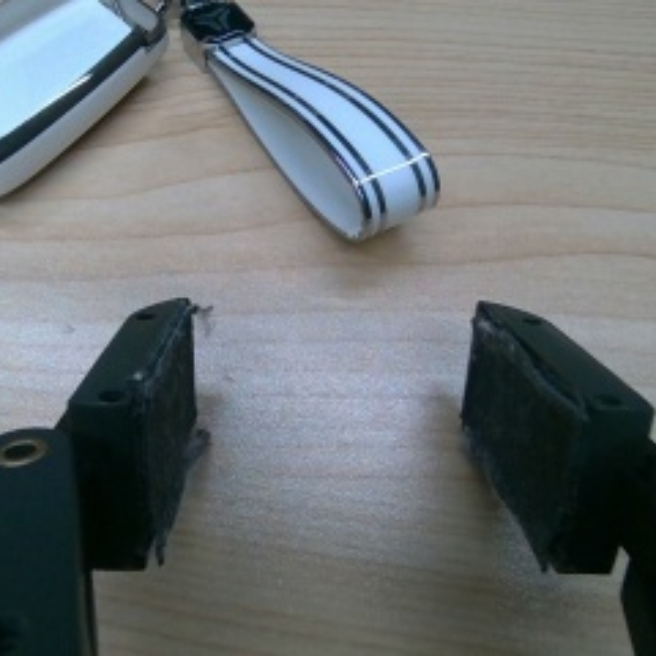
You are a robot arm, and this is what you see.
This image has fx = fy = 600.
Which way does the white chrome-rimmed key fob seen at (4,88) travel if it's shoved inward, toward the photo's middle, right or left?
right
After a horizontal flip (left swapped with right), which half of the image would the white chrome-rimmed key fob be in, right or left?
right
